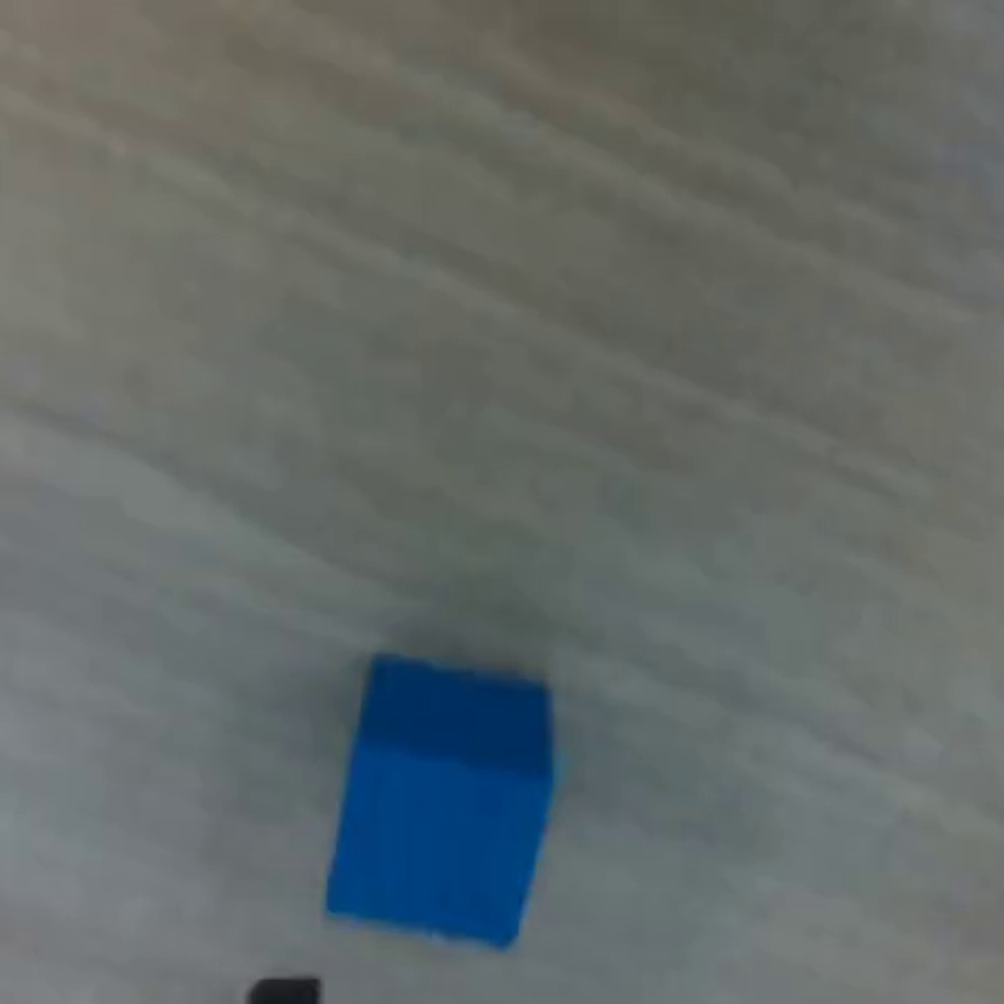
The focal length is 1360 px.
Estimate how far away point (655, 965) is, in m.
0.20
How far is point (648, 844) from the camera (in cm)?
19.7
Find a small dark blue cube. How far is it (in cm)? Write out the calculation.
Pixel: (448, 773)
Edges: (421, 929), (472, 673)
Apparent size = √((472 - 421)² + (929 - 673)²) = 261 px
Actual size ≈ 3.4 cm
Depth = focal length × actual size / apparent size = 1360 × 3.4 / 261 = 17.7 cm
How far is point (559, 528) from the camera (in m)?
0.18
